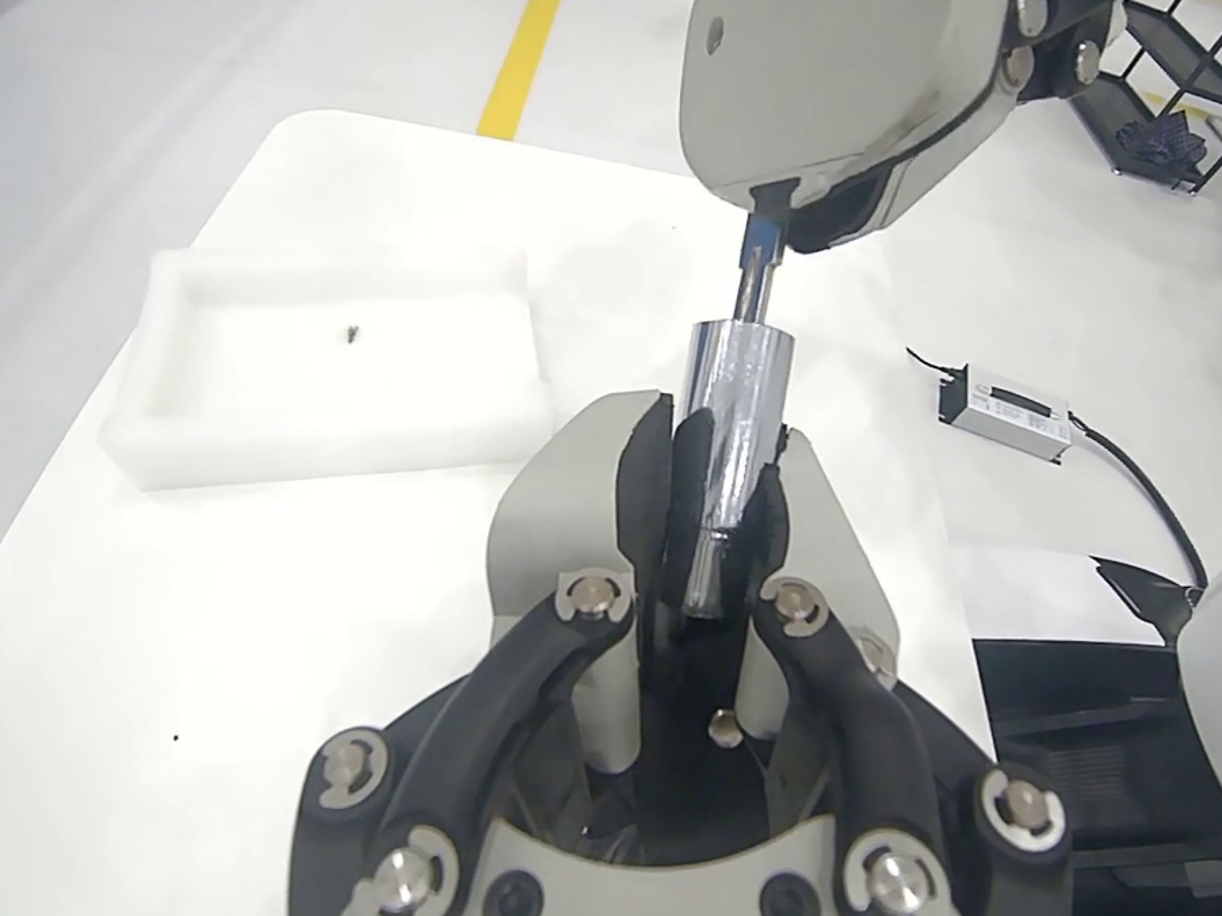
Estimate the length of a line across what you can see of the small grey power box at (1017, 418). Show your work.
Real span ≈ 29.3 cm
Edge pixels: (942, 387), (1071, 440)
Span in pixels = √((1071 − 942)² + (440 − 387)²) = 139 px
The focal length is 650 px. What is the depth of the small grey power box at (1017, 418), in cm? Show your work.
Depth = focal length × real span ÷ span in pixels = 650 × 29.3 ÷ 139 = 137.0 cm
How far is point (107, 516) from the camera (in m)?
0.367
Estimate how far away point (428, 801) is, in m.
0.062
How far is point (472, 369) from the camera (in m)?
0.461
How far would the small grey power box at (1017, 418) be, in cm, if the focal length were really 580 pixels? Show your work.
Depth = focal length × real span ÷ span in pixels = 580 × 29.3 ÷ 139 = 122.3 cm
